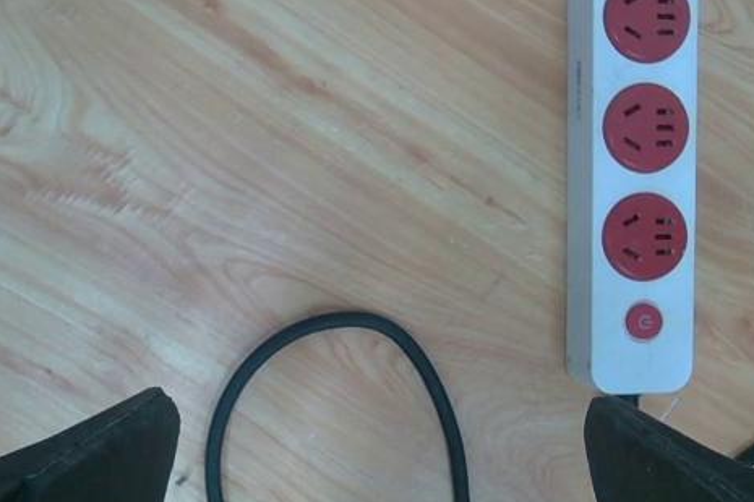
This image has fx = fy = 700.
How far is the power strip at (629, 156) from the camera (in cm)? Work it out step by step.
True size: about 5.2 cm
Opposite edges: (569, 156), (697, 157)
Size in the image = sqrt((697 - 569)^2 + (157 - 156)^2) = 128 px
Distance = focal length * true size / size in the image = 700 * 5.2 / 128 = 28.4 cm
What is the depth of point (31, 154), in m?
0.291
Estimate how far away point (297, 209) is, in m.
0.304
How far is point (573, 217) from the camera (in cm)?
30.8
